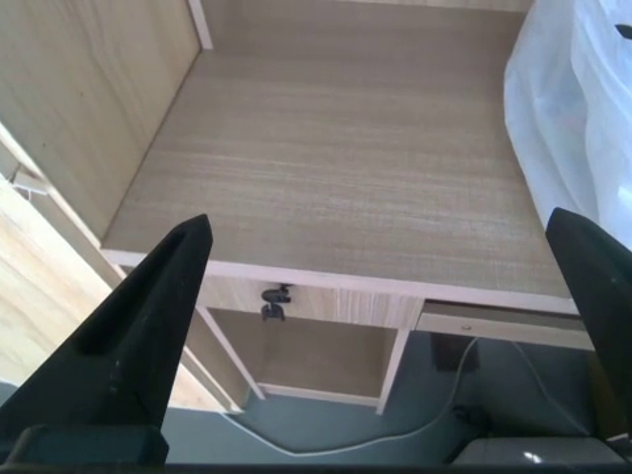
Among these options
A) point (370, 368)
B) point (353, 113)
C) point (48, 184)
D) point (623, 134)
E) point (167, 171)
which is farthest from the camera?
point (370, 368)

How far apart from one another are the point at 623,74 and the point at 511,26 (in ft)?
1.14

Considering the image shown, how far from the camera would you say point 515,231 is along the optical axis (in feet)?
1.36

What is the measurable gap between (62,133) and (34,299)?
240 mm

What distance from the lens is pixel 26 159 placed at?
1.071 feet

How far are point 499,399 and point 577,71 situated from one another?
0.84 metres

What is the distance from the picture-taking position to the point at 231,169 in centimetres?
46.7

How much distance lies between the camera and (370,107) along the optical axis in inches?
20.47

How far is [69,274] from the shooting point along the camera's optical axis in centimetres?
43.7

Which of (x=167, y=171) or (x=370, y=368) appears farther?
(x=370, y=368)

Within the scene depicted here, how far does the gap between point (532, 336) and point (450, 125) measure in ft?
0.85

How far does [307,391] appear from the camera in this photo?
3.032ft

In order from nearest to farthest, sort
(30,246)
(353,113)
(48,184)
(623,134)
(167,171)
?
(623,134)
(48,184)
(30,246)
(167,171)
(353,113)

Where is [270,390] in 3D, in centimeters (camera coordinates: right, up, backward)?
(-10.2, -34.1, -96.8)

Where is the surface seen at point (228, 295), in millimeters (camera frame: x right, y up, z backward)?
(-98, -66, -491)

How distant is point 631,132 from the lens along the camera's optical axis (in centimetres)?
30.9

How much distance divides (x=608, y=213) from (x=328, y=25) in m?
0.46

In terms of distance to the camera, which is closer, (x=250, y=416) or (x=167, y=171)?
(x=167, y=171)

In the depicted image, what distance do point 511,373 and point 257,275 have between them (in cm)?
84.8

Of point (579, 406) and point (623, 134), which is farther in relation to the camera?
point (579, 406)

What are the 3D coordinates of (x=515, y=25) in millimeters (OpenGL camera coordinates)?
(282, 299, -613)

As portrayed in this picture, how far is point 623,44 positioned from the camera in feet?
1.04

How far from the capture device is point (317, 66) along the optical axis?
56.6 cm
